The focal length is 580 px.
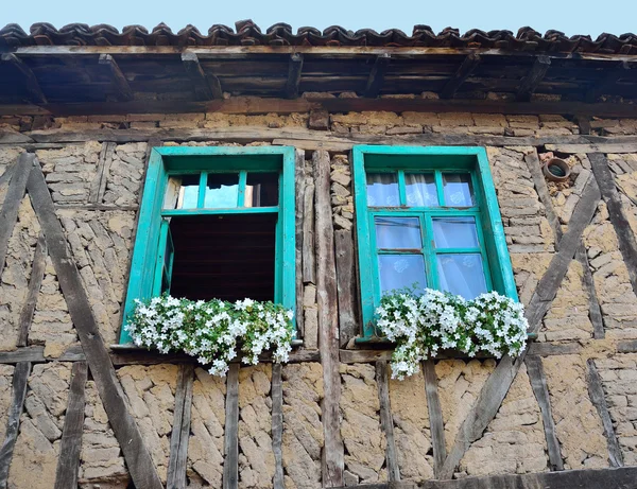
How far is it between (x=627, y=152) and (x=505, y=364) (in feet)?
8.18

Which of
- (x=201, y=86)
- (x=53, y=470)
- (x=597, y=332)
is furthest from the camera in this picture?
(x=201, y=86)

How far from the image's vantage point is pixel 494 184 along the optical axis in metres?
4.87

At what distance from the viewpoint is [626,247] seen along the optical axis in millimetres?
4641

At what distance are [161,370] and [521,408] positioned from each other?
2.44 meters

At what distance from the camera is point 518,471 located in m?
3.74

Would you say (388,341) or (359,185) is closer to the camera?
(388,341)

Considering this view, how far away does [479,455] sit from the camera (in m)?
3.77

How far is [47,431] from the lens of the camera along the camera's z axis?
370 cm

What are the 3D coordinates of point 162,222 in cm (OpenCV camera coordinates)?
(-125, -18, 467)

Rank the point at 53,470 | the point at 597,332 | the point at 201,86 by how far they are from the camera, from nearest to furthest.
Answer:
the point at 53,470, the point at 597,332, the point at 201,86

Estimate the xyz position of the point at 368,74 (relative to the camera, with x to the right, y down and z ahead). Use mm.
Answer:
(441, -1487, 5078)

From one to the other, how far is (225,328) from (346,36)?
2.58 meters

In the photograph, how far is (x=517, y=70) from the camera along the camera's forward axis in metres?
5.11

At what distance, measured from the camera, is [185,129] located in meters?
5.05

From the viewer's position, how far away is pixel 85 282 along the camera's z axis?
13.9ft

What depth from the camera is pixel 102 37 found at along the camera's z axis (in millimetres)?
4691

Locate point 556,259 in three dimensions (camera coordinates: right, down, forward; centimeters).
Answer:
(186, 12, 452)

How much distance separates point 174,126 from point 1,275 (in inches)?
72.8

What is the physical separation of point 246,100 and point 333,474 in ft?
10.7

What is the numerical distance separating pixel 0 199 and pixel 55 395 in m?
1.76

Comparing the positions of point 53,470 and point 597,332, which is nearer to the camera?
point 53,470

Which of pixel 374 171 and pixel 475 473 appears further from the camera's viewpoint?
pixel 374 171
